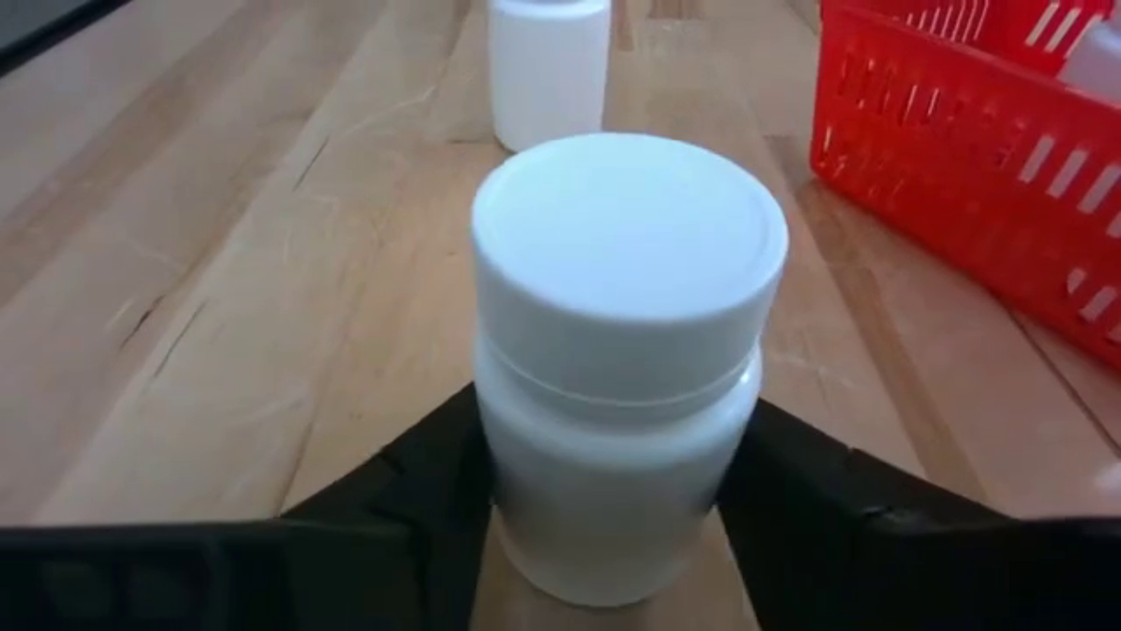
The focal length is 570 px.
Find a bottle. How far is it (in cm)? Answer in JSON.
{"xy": [627, 228], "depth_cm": 6.0}
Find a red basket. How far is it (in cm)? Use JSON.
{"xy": [964, 146], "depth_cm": 14.5}
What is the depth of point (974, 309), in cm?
15.5
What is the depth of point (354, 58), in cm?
26.5
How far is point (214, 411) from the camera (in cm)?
12.6
